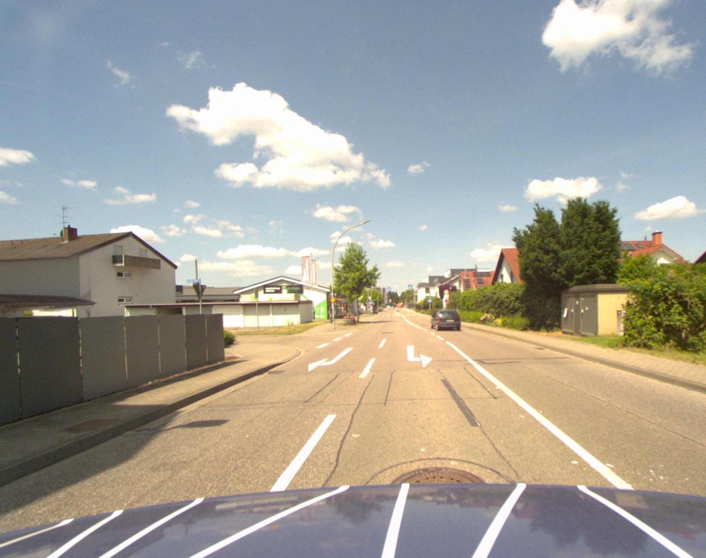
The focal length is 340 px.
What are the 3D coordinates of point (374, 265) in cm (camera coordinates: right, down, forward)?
(269, -135, 3723)

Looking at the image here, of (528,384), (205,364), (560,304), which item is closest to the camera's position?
(528,384)

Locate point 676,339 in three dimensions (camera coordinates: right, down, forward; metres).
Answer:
(9.61, 1.73, 8.67)

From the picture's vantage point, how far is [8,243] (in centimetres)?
4906

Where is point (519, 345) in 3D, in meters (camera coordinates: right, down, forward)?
(7.03, 2.74, 13.25)

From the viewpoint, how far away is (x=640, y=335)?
350 inches

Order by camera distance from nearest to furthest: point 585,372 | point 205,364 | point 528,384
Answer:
1. point 528,384
2. point 585,372
3. point 205,364

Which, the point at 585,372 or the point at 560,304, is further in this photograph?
the point at 560,304

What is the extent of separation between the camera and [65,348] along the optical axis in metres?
6.23

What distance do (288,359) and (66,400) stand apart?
6.75m

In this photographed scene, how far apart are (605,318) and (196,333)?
1414 cm

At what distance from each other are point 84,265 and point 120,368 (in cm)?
3790

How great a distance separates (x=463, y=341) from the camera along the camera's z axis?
1545 cm

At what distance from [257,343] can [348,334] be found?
5.66 metres

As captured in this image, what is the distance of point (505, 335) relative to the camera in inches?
649

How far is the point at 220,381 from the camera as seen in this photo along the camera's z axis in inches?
340

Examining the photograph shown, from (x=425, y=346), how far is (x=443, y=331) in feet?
27.2

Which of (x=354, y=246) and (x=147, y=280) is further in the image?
(x=147, y=280)

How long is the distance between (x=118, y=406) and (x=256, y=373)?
327 centimetres

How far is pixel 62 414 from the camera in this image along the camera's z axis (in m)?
6.03

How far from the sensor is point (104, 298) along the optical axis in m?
39.9

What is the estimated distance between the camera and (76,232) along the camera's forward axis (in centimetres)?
4419

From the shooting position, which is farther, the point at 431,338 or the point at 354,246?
the point at 354,246
